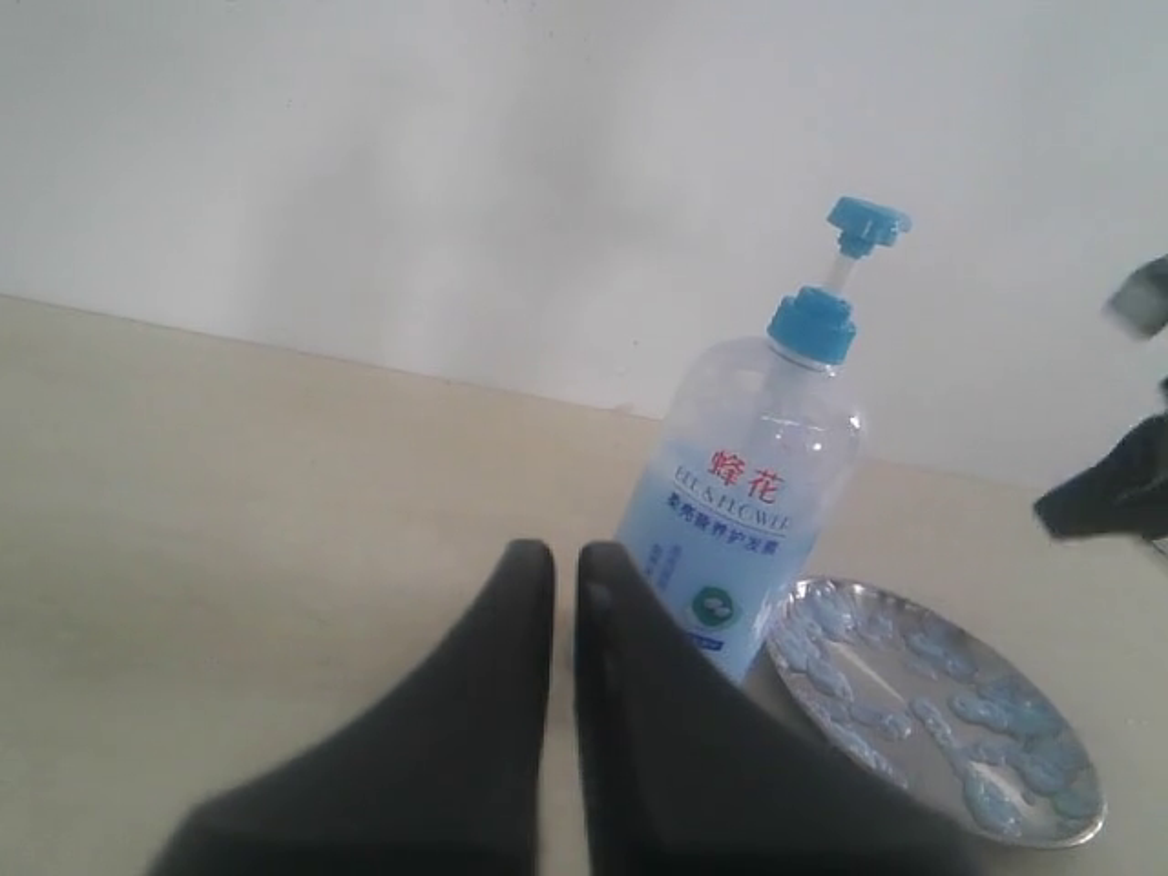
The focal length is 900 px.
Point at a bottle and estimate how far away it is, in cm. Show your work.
Location: (749, 521)
Opposite edges: (684, 380), (852, 464)
Apparent size = √((852 - 684)² + (464 - 380)²) = 188 px
True size ≈ 8.0 cm
Depth = focal length × true size / apparent size = 900 × 8.0 / 188 = 38.3 cm
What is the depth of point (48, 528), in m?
0.409
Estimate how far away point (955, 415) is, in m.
0.833
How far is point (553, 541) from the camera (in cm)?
53.9
